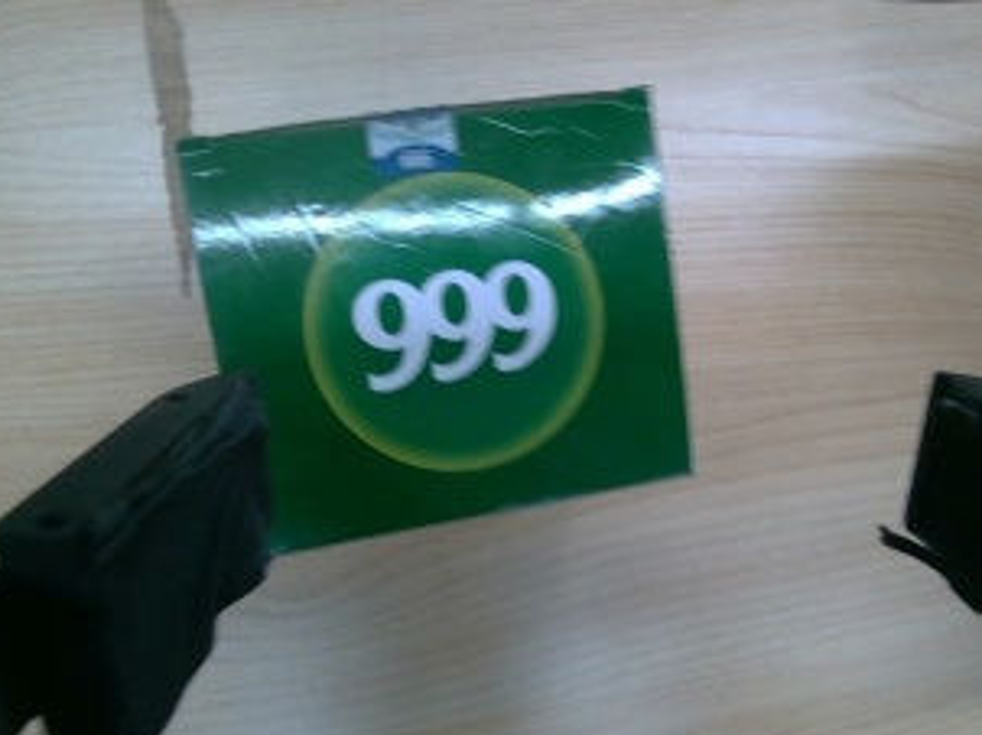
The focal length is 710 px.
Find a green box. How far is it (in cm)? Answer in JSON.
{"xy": [434, 252], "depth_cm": 12.8}
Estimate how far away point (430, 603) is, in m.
0.213
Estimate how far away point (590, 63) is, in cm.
20.5
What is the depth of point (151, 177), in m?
0.189
